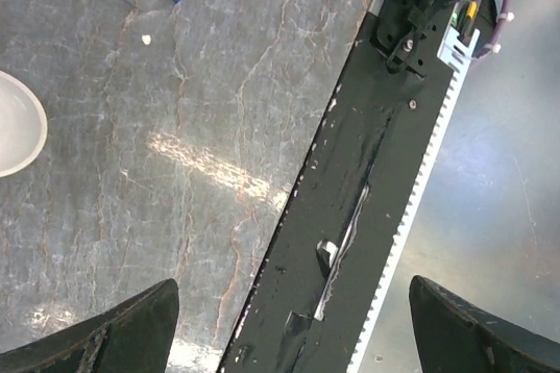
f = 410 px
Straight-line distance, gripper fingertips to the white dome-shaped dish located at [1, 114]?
0.22 metres
